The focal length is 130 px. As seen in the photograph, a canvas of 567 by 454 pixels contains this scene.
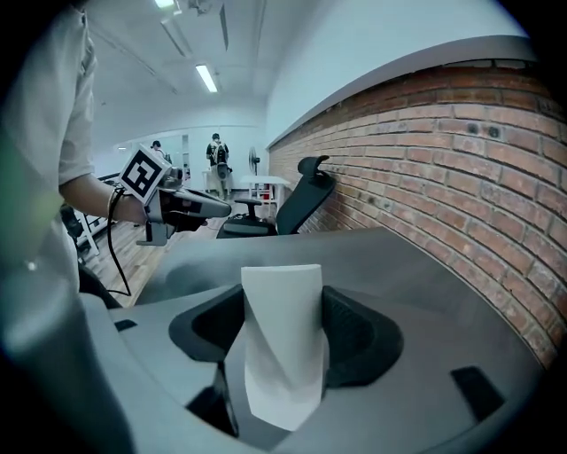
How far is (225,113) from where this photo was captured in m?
3.056

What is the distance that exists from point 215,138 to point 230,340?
12.801ft

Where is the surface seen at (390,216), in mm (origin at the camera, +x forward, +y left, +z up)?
(498, -465, 34)

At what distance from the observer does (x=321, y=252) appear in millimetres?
340

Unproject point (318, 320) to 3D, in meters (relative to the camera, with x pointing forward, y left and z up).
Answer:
(0.081, -0.024, -0.068)

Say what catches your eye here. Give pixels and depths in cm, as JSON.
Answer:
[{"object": "grey tabletop", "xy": [390, 257], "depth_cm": 32.6}, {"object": "white cup", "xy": [282, 341], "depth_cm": 7.5}]

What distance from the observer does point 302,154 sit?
1.438 m

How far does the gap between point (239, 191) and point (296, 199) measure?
10.857ft

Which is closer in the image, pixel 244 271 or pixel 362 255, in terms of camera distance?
pixel 244 271

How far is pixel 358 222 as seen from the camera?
2.289 ft

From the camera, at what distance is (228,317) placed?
0.067m

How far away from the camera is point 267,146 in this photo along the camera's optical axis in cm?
338.4

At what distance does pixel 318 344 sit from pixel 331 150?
1076 millimetres

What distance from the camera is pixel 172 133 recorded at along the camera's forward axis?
9.188ft

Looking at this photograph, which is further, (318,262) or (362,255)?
(362,255)

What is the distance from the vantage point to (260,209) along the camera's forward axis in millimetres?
2651

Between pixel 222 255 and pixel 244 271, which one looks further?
pixel 222 255

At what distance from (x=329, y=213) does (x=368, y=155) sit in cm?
50.3
